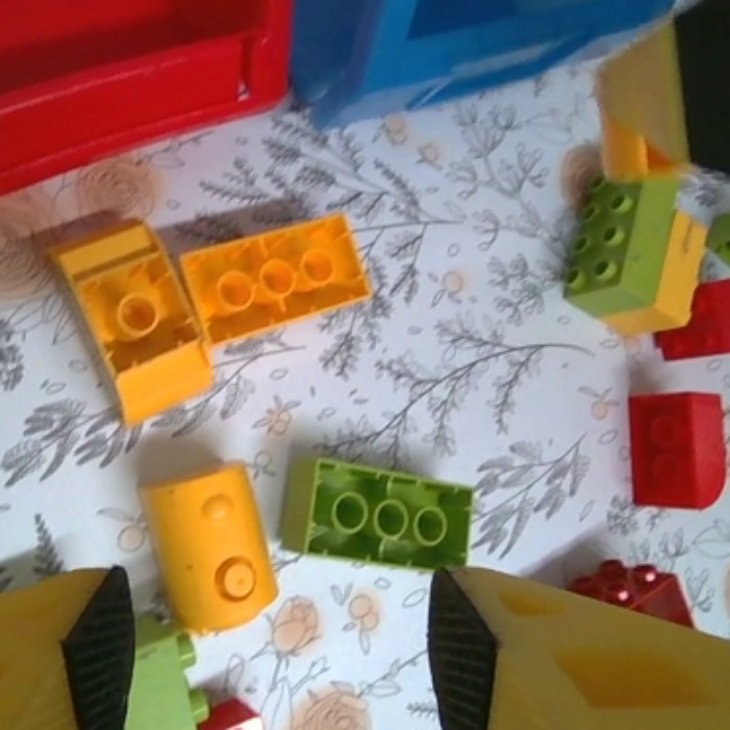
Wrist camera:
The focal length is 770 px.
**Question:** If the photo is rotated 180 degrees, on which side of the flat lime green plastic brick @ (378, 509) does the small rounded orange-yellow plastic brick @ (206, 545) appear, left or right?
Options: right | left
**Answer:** right

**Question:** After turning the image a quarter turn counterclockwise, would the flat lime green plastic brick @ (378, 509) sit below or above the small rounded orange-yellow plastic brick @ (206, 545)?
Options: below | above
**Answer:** above

